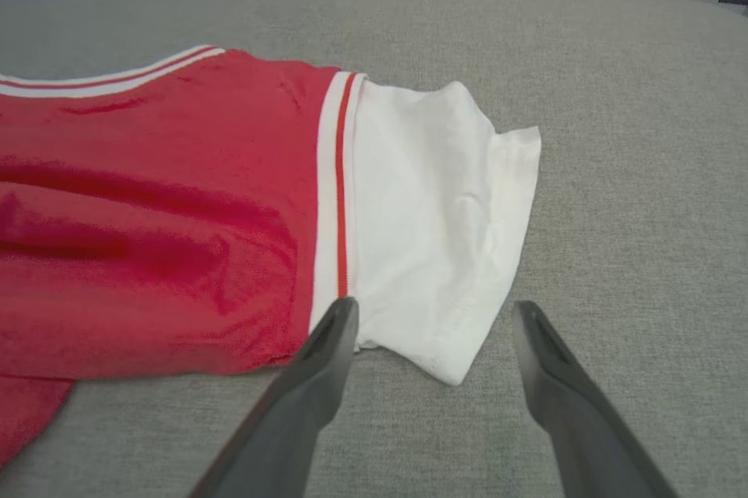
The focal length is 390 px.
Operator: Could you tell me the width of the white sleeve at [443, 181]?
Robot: 7.6 centimetres
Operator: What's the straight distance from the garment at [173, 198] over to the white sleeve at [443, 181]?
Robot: 12.0 centimetres
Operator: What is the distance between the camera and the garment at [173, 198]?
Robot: 16.7 centimetres
